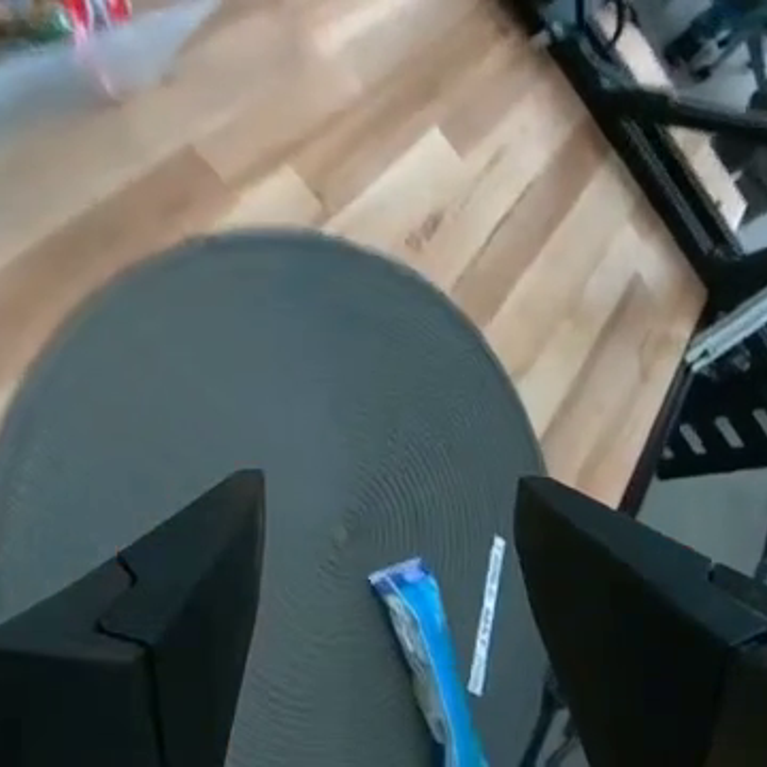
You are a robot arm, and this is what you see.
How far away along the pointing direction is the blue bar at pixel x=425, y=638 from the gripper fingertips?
21.9 centimeters
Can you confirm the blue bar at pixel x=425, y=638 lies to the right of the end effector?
yes
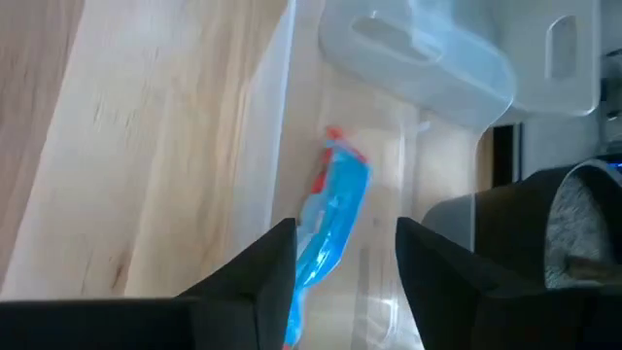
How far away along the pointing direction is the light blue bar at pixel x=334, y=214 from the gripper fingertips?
6.4 centimeters
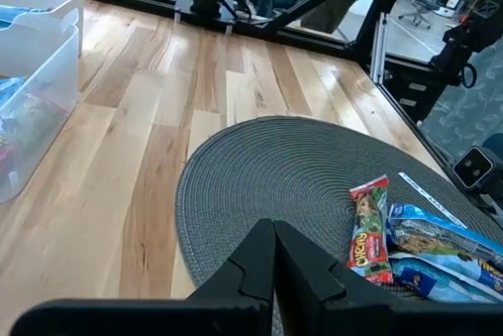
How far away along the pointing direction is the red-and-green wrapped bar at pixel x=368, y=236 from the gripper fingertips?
14.8 centimeters
